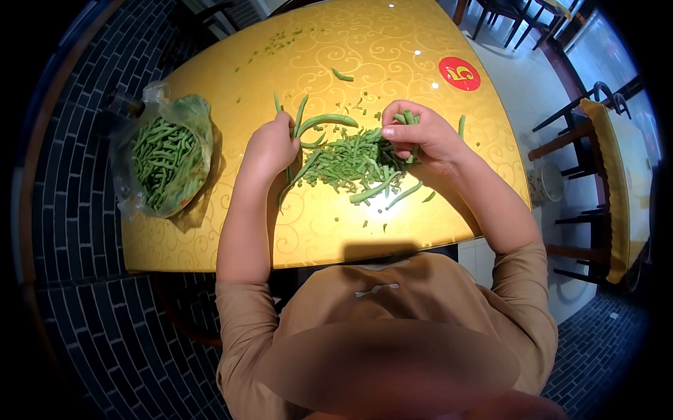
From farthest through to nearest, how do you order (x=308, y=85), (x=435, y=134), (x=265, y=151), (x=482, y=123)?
(x=308, y=85), (x=482, y=123), (x=265, y=151), (x=435, y=134)

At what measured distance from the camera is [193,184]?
35.2cm

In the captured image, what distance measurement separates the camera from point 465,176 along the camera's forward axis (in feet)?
0.787

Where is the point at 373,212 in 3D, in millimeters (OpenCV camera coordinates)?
(56, -2, 345)

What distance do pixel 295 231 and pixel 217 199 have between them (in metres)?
0.189

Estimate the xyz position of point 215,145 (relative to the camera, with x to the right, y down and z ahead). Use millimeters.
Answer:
(-269, -150, 400)

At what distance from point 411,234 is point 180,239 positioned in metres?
0.498

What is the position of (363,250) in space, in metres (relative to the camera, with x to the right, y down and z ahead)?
(0.041, 0.060, 0.346)

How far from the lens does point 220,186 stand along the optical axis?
0.396 m

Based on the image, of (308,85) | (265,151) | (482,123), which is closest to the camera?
(265,151)

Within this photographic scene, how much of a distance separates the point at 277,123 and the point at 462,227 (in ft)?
1.112

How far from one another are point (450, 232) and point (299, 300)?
0.263 m

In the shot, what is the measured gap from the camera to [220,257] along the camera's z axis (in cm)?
29.6

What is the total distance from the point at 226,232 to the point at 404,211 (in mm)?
279

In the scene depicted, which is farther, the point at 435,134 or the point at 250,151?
the point at 250,151

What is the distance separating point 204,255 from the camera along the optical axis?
39.4 centimetres

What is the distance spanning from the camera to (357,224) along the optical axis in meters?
0.349

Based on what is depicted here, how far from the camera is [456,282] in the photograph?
0.769 feet

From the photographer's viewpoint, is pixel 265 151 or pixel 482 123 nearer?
pixel 265 151

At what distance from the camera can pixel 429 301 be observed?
0.222 m

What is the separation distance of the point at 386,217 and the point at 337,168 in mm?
112

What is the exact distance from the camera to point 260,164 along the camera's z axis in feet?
0.915

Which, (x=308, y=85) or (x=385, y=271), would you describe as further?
(x=308, y=85)
